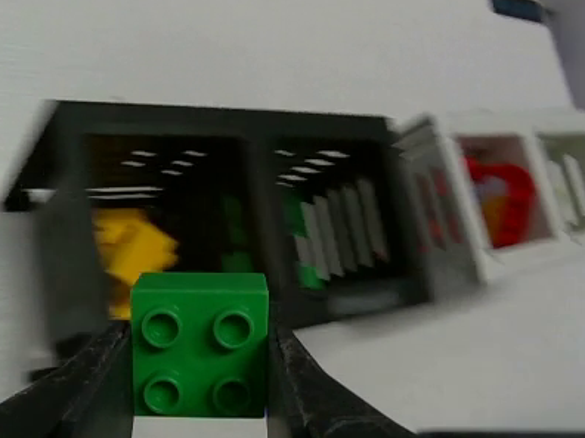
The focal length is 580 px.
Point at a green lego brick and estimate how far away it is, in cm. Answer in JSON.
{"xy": [198, 325], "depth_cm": 13.5}
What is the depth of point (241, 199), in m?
0.28
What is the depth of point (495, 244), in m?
0.38
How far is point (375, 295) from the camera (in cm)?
28.9
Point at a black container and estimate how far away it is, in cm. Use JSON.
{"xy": [214, 177], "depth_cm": 29.4}
